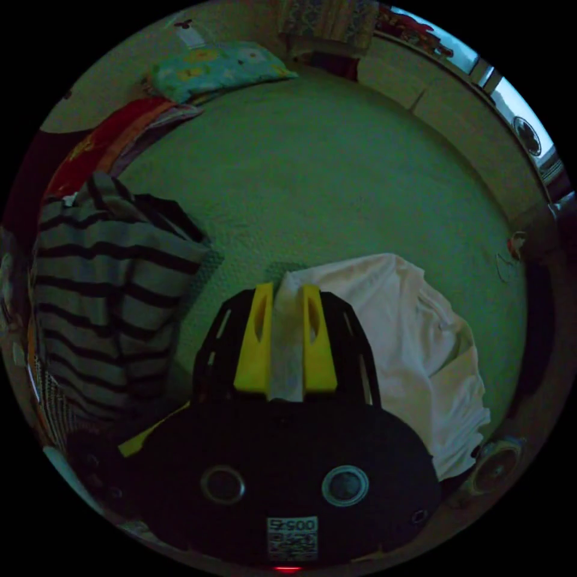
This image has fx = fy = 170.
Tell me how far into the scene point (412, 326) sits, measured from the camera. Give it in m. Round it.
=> 0.23 m
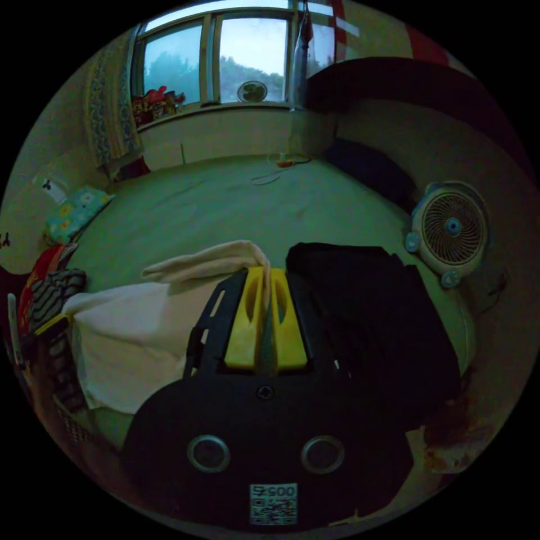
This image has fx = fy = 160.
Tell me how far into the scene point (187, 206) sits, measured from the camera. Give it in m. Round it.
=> 0.64 m
